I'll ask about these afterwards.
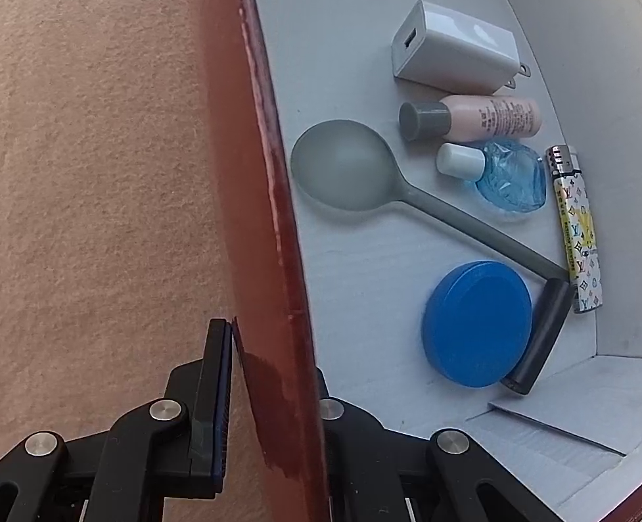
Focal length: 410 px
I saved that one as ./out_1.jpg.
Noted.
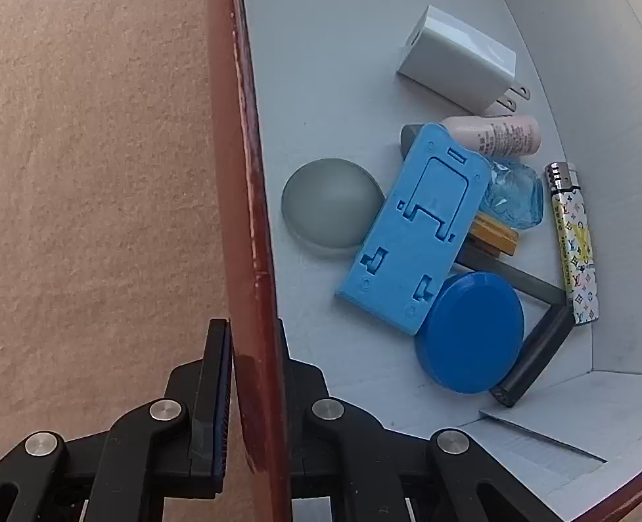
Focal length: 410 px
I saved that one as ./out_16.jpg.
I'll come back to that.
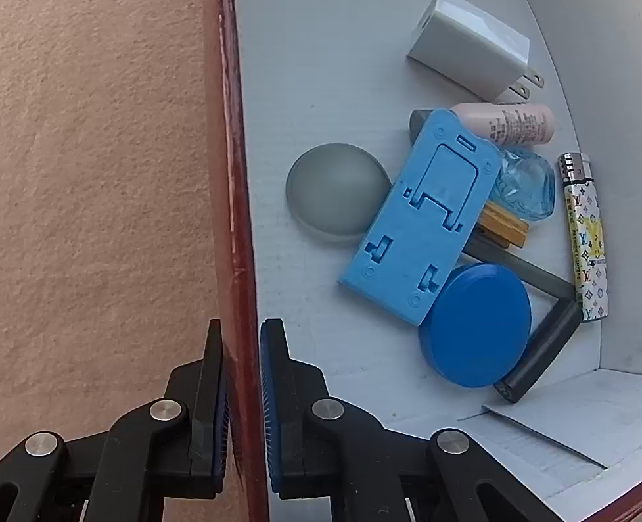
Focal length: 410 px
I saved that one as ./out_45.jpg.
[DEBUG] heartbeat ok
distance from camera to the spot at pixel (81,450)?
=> About 0.065 m
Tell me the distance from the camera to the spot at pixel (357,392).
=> About 0.153 m
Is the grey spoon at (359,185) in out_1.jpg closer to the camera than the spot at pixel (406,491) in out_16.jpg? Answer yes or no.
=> No
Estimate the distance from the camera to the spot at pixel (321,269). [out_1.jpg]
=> About 0.147 m
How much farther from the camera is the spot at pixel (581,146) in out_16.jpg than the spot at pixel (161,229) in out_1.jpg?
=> 0.047 m
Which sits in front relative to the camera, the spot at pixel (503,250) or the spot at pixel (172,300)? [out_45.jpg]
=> The spot at pixel (172,300)
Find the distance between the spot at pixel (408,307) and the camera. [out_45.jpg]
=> About 0.147 m
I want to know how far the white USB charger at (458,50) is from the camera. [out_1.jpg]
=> About 0.136 m
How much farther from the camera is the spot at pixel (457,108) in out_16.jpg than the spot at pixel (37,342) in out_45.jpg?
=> 0.048 m
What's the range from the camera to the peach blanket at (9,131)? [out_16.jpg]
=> About 0.134 m
